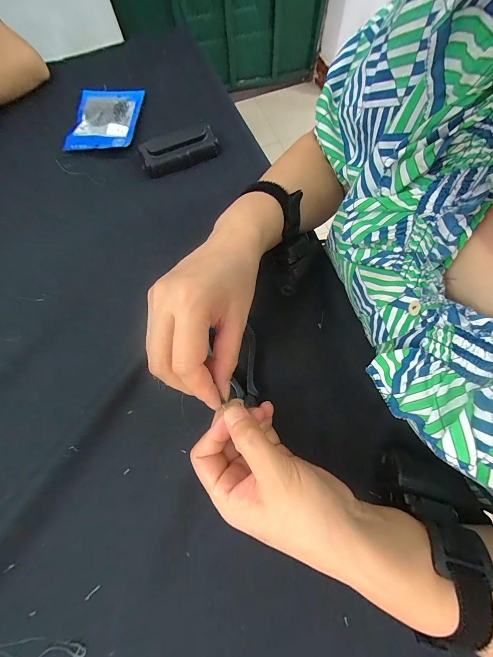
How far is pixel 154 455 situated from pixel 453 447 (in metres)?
0.242

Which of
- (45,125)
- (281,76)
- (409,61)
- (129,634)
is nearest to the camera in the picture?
(409,61)

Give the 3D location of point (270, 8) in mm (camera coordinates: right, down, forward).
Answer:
(123, -1675, 1429)

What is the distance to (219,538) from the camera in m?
0.247

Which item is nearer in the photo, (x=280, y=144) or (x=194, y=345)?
(x=194, y=345)

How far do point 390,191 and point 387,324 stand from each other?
9.6cm

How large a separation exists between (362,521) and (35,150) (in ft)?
1.938

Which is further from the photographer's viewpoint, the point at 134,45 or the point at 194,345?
the point at 134,45

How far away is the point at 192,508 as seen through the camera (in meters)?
0.257

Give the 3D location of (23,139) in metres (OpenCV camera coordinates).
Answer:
(-0.333, -0.283, 0.409)

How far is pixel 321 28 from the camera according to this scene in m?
1.364

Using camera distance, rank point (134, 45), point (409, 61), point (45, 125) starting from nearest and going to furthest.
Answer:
point (409, 61)
point (45, 125)
point (134, 45)

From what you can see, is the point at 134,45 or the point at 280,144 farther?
the point at 280,144

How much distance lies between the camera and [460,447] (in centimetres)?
14.0

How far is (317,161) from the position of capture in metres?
0.303

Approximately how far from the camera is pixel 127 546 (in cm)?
24.9

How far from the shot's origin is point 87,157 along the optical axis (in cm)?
39.9

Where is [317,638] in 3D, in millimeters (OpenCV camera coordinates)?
(56, 247, 225)

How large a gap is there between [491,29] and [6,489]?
1.518 ft

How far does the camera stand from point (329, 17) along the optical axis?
1269 millimetres

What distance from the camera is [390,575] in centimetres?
16.3

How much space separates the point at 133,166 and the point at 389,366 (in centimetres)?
41.9

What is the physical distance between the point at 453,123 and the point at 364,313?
0.453 feet
